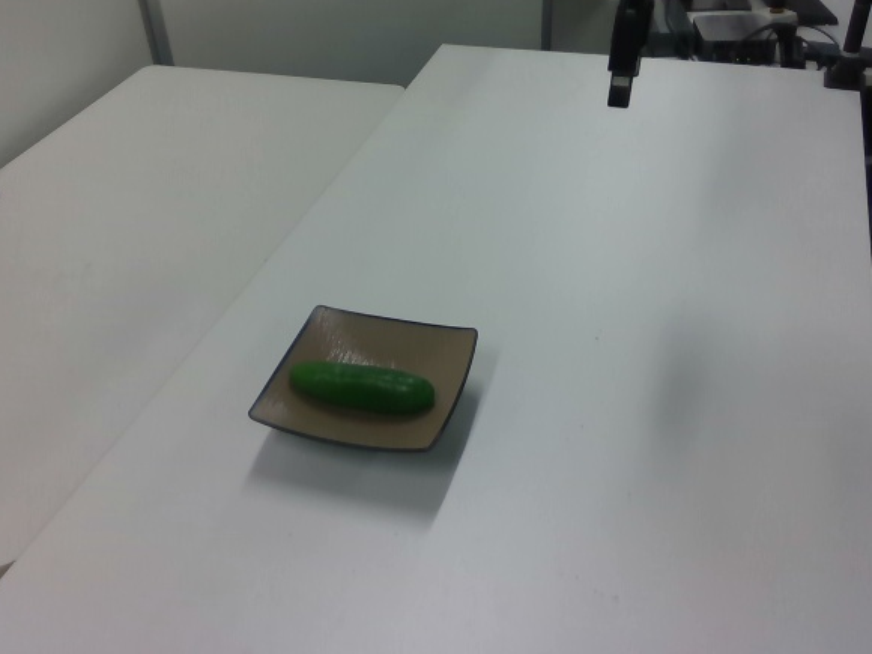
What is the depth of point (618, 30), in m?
0.893
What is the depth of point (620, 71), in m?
0.912
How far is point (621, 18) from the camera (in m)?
0.887
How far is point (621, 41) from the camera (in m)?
0.896
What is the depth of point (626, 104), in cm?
95.1
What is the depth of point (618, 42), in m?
0.898
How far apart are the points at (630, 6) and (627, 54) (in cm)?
11.0
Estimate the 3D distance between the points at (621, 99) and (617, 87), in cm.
1.4
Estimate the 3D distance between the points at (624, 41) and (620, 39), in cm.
0.5
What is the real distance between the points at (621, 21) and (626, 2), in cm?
3.2
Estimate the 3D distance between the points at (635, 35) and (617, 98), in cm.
7.4
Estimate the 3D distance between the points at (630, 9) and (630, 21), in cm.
2.2
